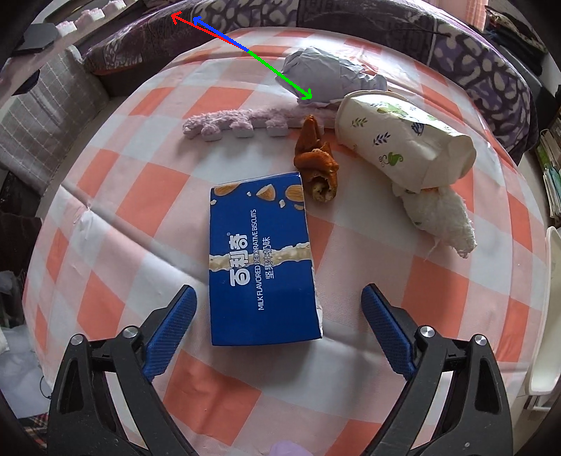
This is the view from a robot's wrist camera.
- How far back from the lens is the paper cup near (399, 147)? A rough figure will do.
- 0.10 m.
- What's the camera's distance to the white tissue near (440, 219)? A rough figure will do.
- 0.10 m.
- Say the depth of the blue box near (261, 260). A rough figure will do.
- 0.11 m.
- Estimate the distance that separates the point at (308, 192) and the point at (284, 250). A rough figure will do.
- 0.05 m.
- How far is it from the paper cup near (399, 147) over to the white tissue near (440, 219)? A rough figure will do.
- 0.05 m.
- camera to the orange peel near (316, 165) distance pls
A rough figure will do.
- 0.12 m.
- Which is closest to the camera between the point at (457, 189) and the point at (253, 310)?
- The point at (253, 310).
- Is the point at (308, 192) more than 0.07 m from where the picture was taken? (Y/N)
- Y.
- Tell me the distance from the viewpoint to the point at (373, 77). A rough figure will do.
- 0.12 m.
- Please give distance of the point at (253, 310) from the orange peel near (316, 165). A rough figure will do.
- 0.09 m.
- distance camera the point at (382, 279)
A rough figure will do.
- 0.12 m.
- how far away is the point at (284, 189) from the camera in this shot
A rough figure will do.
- 0.12 m.
